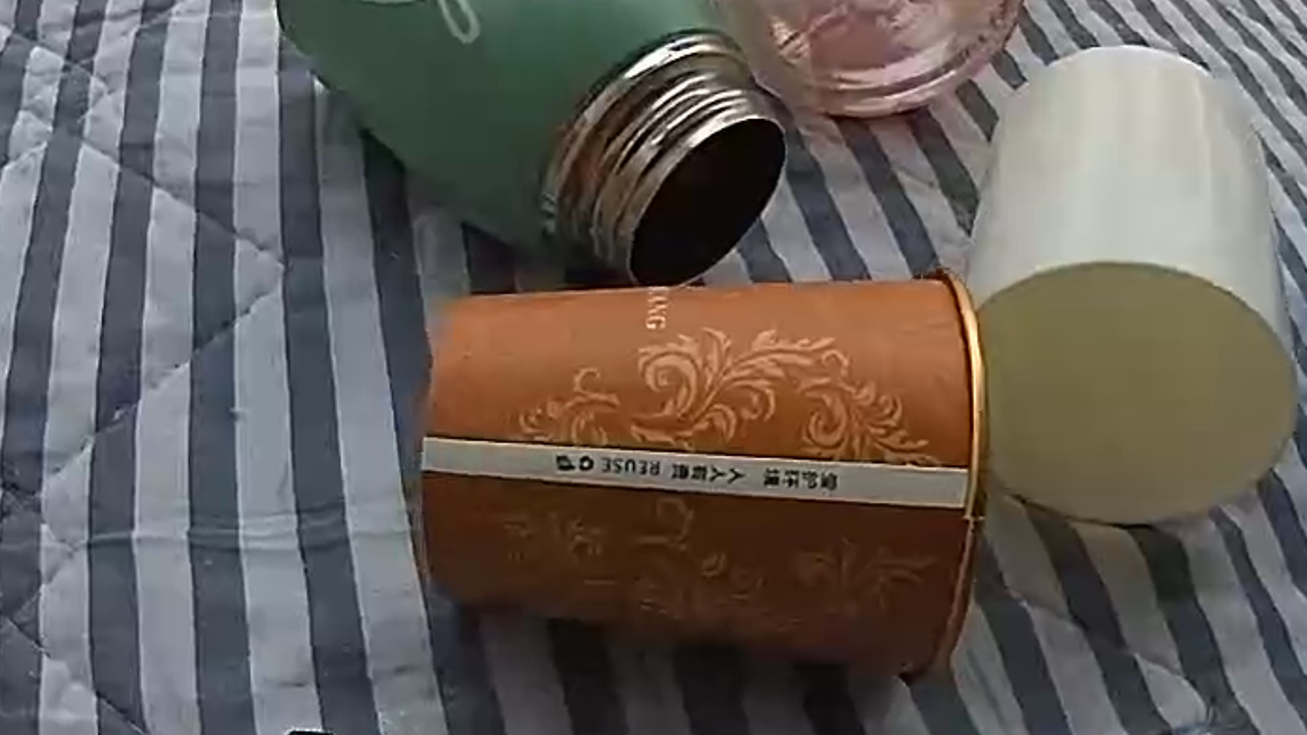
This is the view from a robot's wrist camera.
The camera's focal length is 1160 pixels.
Operator: Is the white cup at pixel 1127,244 nearer to the camera than the orange patterned cup at pixel 750,464, or the other way round?
Robot: the orange patterned cup
Operator: Confirm or deny: the orange patterned cup at pixel 750,464 is wider than 74 mm. True or false?
Robot: false
Operator: Okay, and how long is the orange patterned cup at pixel 750,464?
Robot: about 83 mm
Operator: the depth at the green steel flask at pixel 509,40?
Robot: about 217 mm
